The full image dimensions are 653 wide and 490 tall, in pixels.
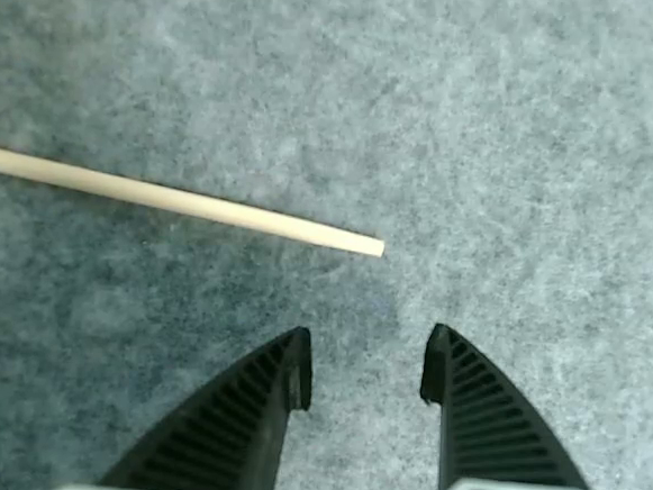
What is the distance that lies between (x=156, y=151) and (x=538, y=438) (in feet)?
0.368

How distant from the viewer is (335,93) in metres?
0.144

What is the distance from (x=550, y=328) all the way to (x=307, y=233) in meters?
0.076

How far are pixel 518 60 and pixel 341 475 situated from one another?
0.428ft

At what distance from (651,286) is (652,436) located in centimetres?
4.4

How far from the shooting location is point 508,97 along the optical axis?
0.495 ft

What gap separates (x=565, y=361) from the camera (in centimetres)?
14.4

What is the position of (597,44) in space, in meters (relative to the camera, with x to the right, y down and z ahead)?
(0.086, -0.064, 0.157)

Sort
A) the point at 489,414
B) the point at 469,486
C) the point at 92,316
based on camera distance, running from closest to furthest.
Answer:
the point at 469,486 → the point at 489,414 → the point at 92,316

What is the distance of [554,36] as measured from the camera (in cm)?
15.6

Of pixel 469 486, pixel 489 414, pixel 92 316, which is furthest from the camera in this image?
pixel 92 316

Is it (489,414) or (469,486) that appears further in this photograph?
(489,414)

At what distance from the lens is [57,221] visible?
132 mm

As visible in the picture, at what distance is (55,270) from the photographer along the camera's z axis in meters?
0.130

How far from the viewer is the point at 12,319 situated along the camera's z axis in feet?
0.419

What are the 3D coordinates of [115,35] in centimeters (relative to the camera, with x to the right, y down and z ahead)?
(-5.7, -5.7, 14.0)

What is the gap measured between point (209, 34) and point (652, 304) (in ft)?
0.495

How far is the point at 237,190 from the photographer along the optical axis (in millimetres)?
138

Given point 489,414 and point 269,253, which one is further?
point 269,253

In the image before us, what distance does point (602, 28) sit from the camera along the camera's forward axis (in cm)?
15.9

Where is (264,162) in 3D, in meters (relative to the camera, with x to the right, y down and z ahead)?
(-0.017, -0.023, 0.140)

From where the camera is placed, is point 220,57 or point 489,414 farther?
point 220,57

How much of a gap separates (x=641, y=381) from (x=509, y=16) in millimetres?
117
